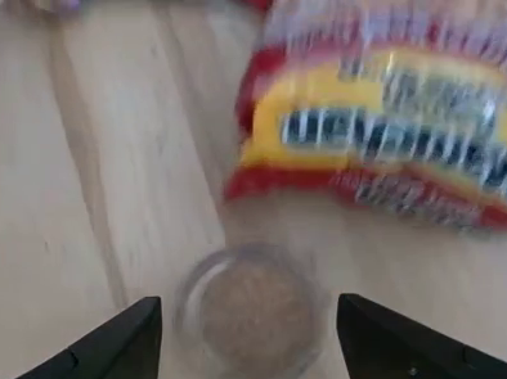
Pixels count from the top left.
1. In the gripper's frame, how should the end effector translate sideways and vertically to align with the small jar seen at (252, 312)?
Right: 0.3in and down: 1.0in.
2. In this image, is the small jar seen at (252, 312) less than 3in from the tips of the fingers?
Yes.
